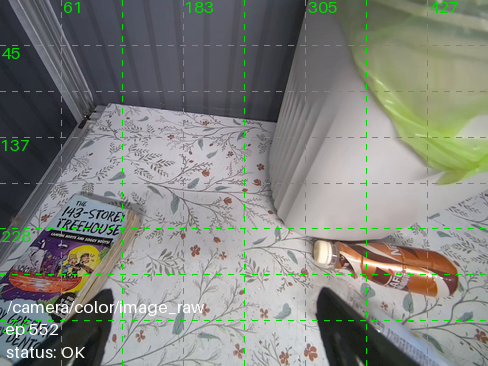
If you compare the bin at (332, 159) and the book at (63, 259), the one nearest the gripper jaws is the bin.
